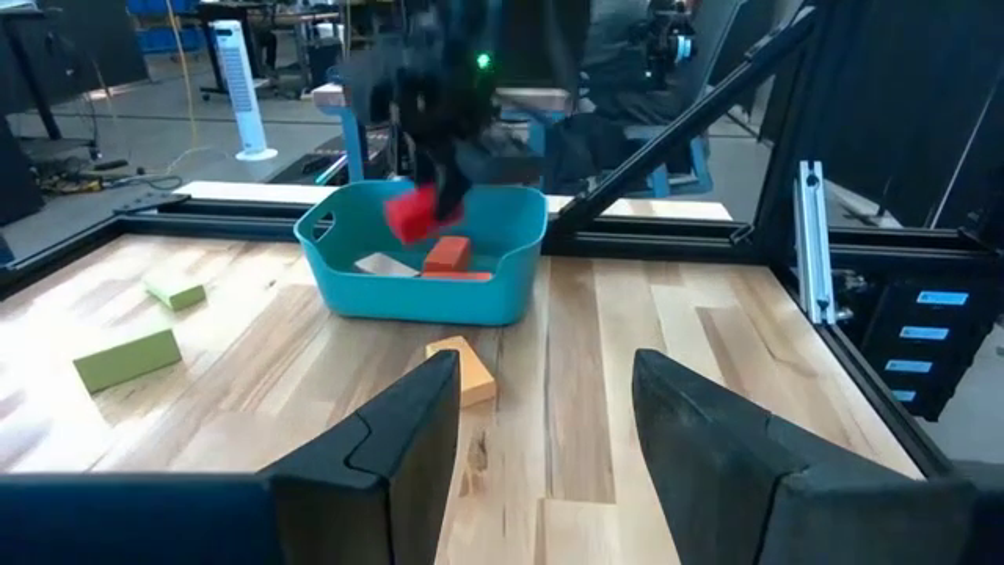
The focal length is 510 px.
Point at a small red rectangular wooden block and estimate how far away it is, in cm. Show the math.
Position in the image: (447, 259)
Edge pixels: (427, 254), (469, 254)
Size in the image = 469 - 427 = 42 px
Real size: about 4.0 cm
Distance from the camera = focal length * real size / size in the image = 510 * 4.0 / 42 = 48.6 cm
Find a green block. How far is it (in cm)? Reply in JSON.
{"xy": [141, 355], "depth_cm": 36.7}
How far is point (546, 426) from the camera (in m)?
0.33
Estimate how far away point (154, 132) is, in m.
4.14
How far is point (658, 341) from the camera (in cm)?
41.3
